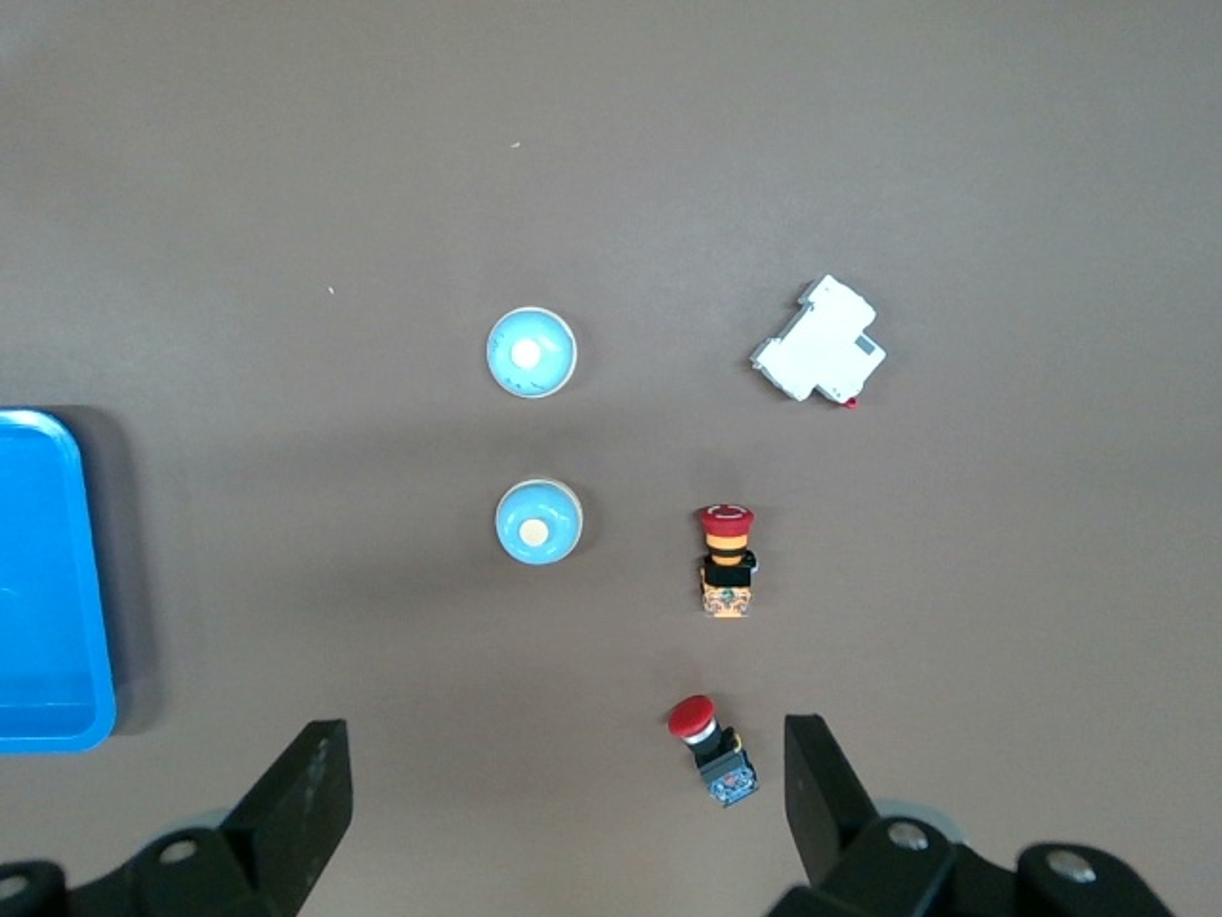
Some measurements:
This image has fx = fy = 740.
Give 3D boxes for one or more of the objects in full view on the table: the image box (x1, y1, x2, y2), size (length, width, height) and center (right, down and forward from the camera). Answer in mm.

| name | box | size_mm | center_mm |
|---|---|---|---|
| blue round cap | [487, 308, 577, 397] | [58, 58, 37] | [-54, -74, 514] |
| blue round cap | [496, 480, 582, 565] | [58, 56, 38] | [-51, 43, 532] |
| toy figurine | [699, 504, 758, 619] | [81, 37, 32] | [84, 75, 535] |
| toy figurine | [668, 695, 758, 808] | [79, 38, 29] | [78, 219, 560] |

